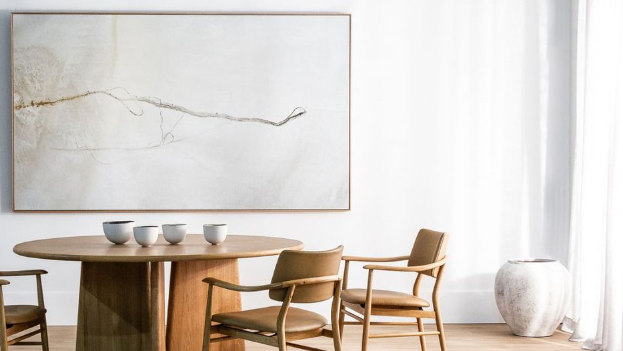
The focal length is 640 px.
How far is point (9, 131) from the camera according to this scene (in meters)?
4.95

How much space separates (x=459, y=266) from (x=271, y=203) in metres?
1.58

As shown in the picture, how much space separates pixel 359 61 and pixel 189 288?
2459mm

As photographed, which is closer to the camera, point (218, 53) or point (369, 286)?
point (369, 286)

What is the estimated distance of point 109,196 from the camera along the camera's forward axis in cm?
494

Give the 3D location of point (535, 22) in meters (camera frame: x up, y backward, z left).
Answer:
(1.21, -5.17, -1.77)

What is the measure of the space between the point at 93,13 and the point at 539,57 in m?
3.50

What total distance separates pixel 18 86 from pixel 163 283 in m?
2.52

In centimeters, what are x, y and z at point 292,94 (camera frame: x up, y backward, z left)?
(63, -503, 15)

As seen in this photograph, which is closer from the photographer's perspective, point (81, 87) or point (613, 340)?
point (613, 340)

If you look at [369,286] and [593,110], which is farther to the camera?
[593,110]

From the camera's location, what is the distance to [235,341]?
142 inches

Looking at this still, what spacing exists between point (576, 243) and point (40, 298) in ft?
12.3

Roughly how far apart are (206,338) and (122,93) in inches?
98.7

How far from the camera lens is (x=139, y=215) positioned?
496cm

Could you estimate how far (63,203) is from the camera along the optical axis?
491cm

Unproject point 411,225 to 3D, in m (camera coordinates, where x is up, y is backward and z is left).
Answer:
(-0.40, -5.13, -0.80)

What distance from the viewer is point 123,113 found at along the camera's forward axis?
4.95 meters

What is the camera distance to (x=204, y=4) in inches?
198

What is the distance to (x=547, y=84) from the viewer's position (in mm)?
5176

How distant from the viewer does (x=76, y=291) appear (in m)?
4.94
